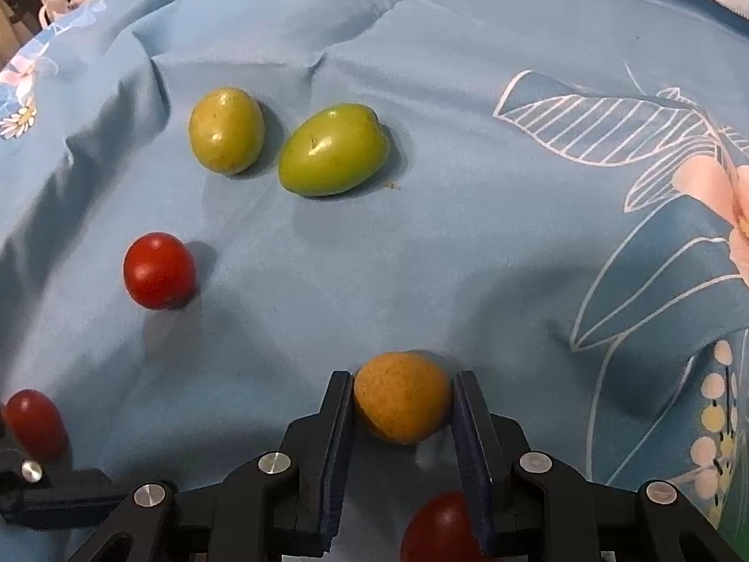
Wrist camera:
> Suppose a leash fixed at the camera lets a toy go as far as the red tomato near (445, 561) at most. Could the toy get to the yellow-green fruit near (228, 121)?
no
> If I drag the yellow-green fruit near (228, 121) straight away from the red tomato near (445, 561), which way does it move in the image, left or right?
left
> Would the yellow-green fruit near (228, 121) lead if the yellow-green fruit near (228, 121) and the red tomato near (445, 561) got reeled in toward the camera together?
no
> Reading across the image the way English is read, which one comes earlier, the red tomato near (445, 561) or the yellow-green fruit near (228, 121)?
the yellow-green fruit
